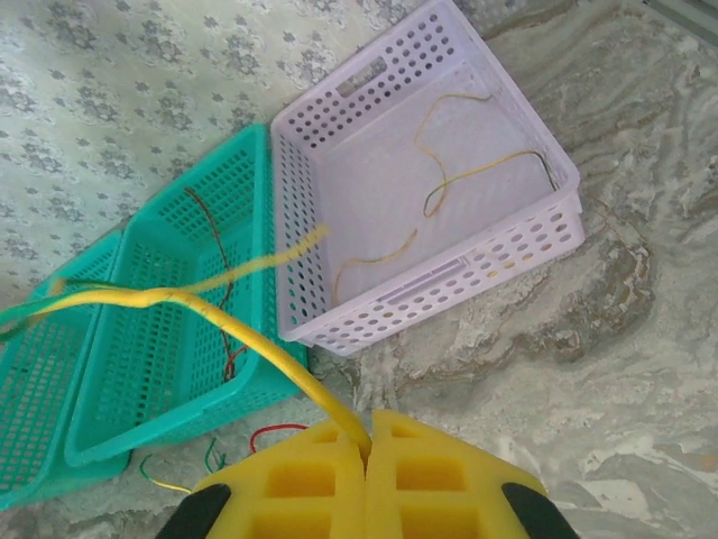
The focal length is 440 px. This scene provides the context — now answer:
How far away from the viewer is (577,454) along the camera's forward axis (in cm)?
27.7

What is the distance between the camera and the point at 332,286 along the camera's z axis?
467 mm

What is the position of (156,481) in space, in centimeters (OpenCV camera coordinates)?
(-22.9, 23.7, 48.7)

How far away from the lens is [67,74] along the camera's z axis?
1.618 feet

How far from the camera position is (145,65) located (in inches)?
19.68

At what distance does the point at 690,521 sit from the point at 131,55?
2.068 ft

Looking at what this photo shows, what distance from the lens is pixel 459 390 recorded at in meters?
0.341

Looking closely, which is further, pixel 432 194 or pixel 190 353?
pixel 190 353

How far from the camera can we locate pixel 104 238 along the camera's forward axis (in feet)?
2.102

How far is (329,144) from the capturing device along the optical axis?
0.592 meters

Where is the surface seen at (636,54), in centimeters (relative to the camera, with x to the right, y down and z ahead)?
(25.3, -19.7, 39.7)

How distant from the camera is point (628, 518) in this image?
24.8 cm

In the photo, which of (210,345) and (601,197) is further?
(210,345)

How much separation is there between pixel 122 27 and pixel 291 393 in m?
0.427

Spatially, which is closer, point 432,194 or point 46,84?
point 432,194

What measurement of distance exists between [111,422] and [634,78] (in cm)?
60.9

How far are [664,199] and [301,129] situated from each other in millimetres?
417

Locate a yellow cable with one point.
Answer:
[226,320]
